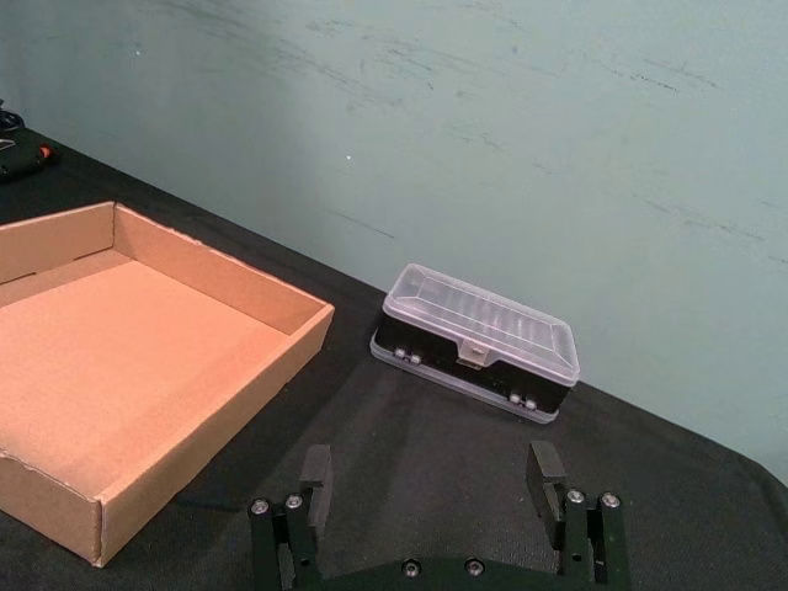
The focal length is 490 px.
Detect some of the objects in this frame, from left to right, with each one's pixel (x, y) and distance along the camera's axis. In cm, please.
1. brown cardboard box: [133, 350]; 30.3 cm
2. clear plastic storage box: [475, 341]; 35.6 cm

